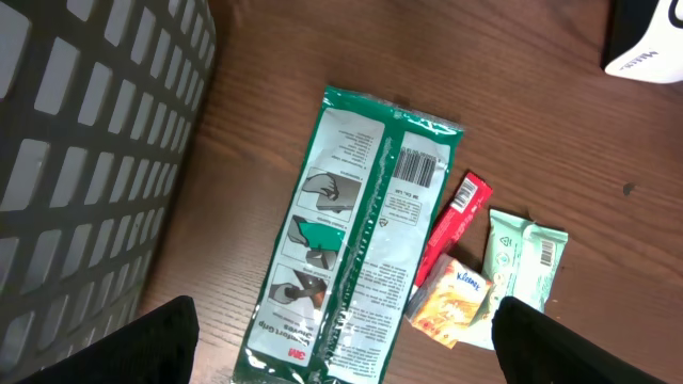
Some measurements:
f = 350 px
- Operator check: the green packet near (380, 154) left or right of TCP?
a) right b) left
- a
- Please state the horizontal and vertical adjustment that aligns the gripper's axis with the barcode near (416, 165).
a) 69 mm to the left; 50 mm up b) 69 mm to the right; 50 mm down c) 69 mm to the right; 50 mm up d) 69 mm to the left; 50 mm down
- b
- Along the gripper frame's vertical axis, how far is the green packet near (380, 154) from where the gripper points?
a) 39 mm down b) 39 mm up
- a
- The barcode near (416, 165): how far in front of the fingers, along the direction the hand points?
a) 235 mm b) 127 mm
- a
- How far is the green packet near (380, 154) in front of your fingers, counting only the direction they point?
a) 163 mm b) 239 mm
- b
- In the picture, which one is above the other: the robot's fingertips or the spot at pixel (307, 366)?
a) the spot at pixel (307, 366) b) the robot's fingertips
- b
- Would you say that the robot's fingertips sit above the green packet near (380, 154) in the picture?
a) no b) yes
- a
